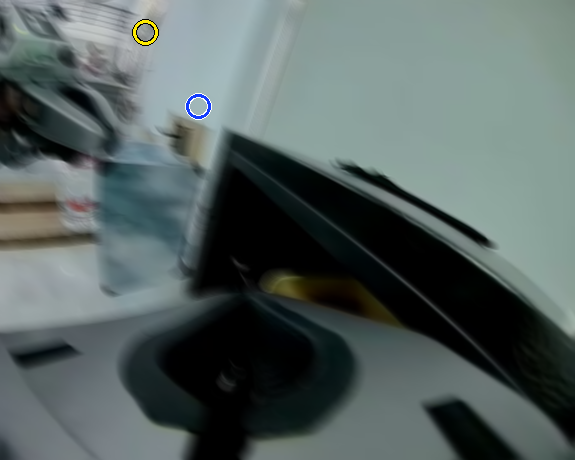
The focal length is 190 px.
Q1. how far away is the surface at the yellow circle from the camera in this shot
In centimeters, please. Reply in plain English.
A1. Measured from the camera, the surface at the yellow circle is 195.5 cm away.

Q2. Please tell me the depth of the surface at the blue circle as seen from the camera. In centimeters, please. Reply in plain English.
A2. The depth of the surface at the blue circle is 91.5 cm.

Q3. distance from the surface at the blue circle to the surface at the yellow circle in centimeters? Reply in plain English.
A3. The segment joining the surface at the blue circle and the surface at the yellow circle has a length of 412.5 cm.

